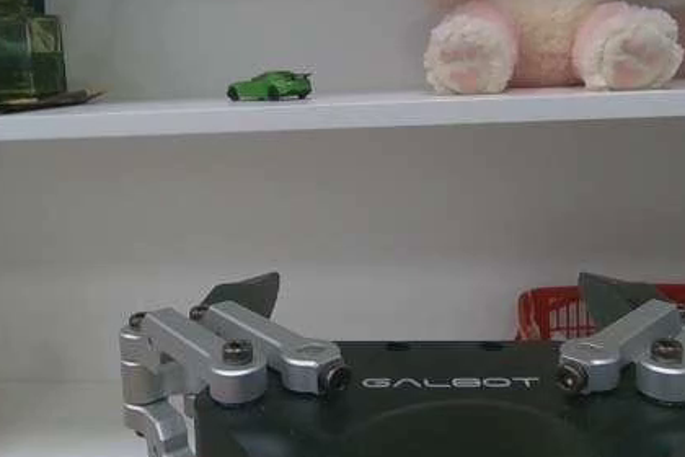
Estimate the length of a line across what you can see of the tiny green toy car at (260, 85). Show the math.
Real size ≈ 7.5 cm
Opposite edges: (228, 87), (310, 84)
Apparent size = sqrt((310 - 228)^2 + (87 - 84)^2) = 82 px
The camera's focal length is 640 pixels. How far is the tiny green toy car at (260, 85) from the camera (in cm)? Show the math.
Depth = focal length * real size / apparent size = 640 * 7.5 / 82 = 58.5 cm
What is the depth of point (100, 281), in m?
0.76
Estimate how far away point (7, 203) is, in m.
0.75
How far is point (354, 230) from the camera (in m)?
0.73
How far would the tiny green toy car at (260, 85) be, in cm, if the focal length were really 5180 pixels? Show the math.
Depth = focal length * real size / apparent size = 5180 * 7.5 / 82 = 473.8 cm
